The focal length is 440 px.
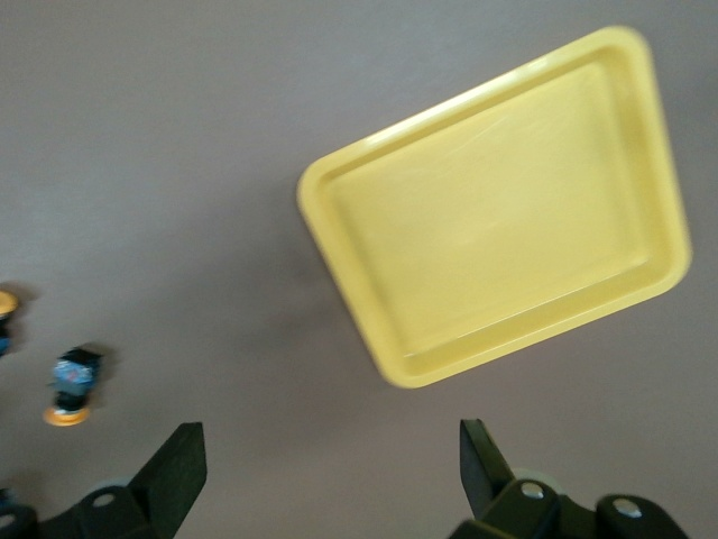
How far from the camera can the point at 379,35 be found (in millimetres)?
388

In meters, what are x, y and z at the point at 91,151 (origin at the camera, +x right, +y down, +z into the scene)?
(-0.262, -0.117, 0.417)

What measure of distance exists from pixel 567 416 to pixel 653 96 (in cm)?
35.8

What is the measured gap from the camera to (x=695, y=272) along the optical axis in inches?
18.25

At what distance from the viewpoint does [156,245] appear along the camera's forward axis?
448 mm

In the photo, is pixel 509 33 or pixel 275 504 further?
pixel 275 504

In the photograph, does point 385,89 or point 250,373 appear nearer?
point 385,89

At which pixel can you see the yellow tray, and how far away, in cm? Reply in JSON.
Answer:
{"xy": [505, 215], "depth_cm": 44.2}

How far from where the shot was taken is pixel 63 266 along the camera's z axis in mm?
454

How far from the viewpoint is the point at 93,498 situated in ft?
0.337

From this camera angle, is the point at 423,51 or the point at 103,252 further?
the point at 103,252

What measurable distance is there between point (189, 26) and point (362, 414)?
440 mm

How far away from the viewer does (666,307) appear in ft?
1.562

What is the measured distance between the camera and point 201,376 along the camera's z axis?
498 millimetres

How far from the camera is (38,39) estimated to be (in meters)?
0.387

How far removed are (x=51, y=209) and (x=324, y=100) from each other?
0.298m

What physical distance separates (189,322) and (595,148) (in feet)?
1.501

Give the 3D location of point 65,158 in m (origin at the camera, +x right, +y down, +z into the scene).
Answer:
(-0.289, -0.110, 0.419)
